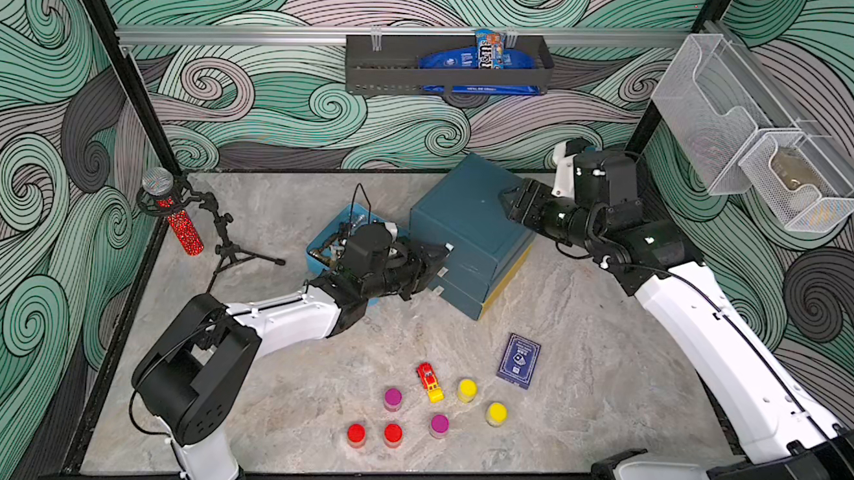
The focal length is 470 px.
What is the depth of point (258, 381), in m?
0.880
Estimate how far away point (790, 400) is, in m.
0.410
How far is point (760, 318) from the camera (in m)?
0.835
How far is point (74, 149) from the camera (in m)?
0.879
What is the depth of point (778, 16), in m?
0.796
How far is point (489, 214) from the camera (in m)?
0.856
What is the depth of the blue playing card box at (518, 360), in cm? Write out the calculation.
True size: about 9.2 cm
Edge pixels: (512, 383), (525, 337)
Size in pixels = sqrt((525 - 512)^2 + (383 - 337)^2) = 48 px
Depth = focal length * true size / size in pixels = 470 * 9.2 / 48 = 90.1 cm
